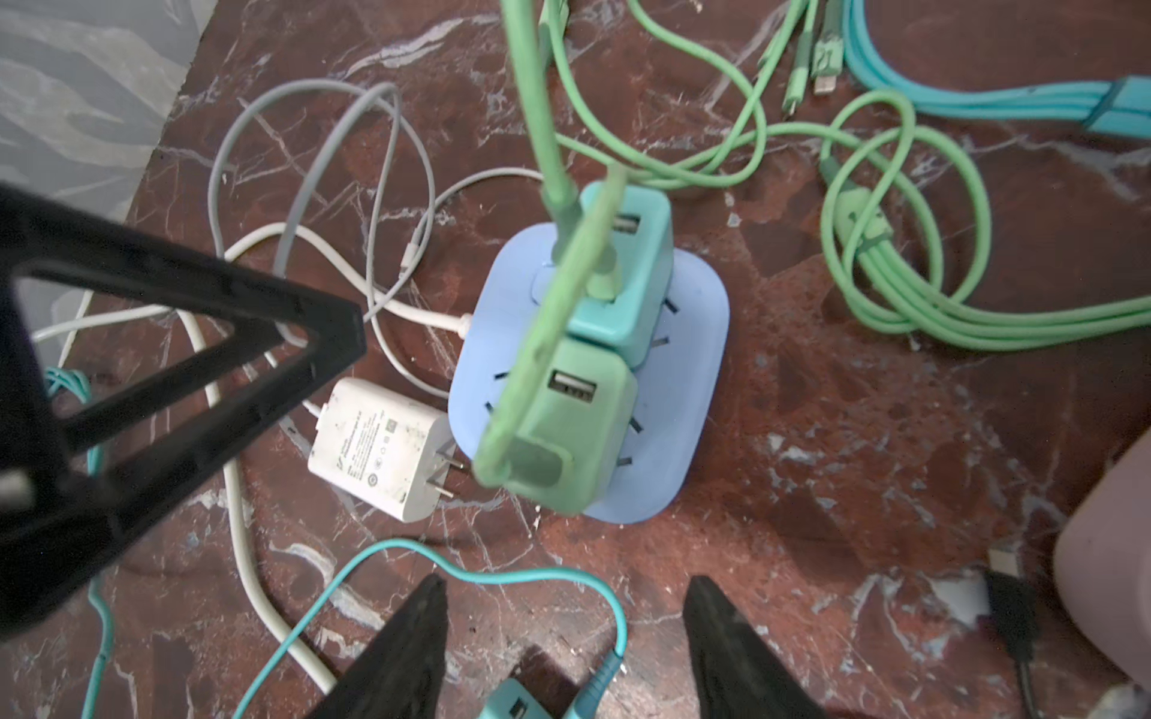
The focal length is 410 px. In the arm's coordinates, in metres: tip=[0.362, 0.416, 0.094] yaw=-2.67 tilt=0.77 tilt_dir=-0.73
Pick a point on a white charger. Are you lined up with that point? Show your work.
White charger: at (379, 448)
Where the gripper would land, going straight down: (620, 536)
Error right in the picture ≈ -0.101 m
Error up in the picture ≈ 0.035 m
Picture right, in the arm's axes = (cos(yaw), sin(yaw)) = (cos(-2.67), sin(-2.67)) = (-0.891, -0.454)
Picture up, in the arm's axes = (-sin(yaw), cos(yaw)) = (0.454, -0.891)
Move = error right × picture right + error up × picture up = -0.101 × (-0.891, -0.454) + 0.035 × (0.454, -0.891) = (0.106, 0.015) m
New position = tip + move = (0.362, 0.416) + (0.106, 0.015) = (0.468, 0.431) m
Length of the move = √(0.106² + 0.015²) = 0.107 m
Lined up (within 0.02 m)? 0.107 ≥ 0.02, so no
